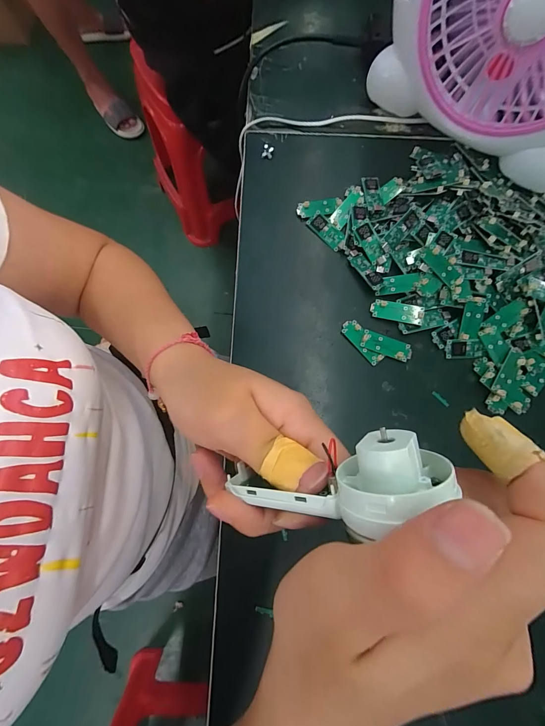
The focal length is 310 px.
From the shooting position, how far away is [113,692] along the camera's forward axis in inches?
34.65

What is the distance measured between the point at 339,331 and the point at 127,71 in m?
1.793

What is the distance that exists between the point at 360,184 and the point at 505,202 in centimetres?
14.8

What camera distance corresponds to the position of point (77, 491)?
175 mm

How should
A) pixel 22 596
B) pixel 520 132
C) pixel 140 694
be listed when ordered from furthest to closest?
pixel 140 694
pixel 520 132
pixel 22 596

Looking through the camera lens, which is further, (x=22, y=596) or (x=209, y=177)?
(x=209, y=177)

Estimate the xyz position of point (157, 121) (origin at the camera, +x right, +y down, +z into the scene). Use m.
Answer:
(-0.315, -0.664, 0.863)

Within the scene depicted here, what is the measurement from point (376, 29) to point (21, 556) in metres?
0.580

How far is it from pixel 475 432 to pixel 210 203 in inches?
44.93

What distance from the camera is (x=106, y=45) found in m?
1.337

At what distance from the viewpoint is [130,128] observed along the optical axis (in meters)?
1.288

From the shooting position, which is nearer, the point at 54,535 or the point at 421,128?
the point at 54,535

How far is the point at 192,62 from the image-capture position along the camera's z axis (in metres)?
0.644

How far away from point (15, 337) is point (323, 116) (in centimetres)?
40.4

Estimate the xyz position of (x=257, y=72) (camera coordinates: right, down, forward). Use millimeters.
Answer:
(-19, -370, 400)

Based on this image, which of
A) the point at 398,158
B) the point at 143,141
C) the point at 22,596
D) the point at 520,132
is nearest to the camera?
the point at 22,596

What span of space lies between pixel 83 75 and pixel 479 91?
1507 mm

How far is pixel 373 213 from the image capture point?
340 millimetres

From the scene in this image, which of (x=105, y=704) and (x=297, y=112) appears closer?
(x=297, y=112)

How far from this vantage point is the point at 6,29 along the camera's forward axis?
126.9 centimetres

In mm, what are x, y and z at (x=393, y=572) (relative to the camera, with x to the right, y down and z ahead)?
(30, 51, 77)

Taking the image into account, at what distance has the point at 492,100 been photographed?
36.0 cm

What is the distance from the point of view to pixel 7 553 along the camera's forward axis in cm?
13.9
